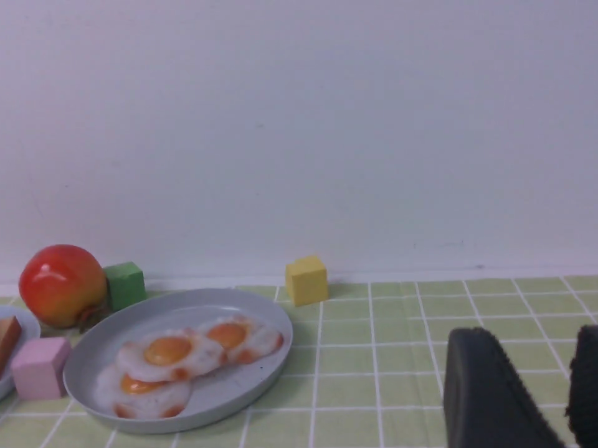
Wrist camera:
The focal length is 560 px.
How far off is the egg seen at 141,400 from the yellow block seen at 307,272, in millimeters? Number only. -> 192
For a two-finger grasp, how wide is the yellow block seen at 307,272, in millimeters? Number only. -> 41
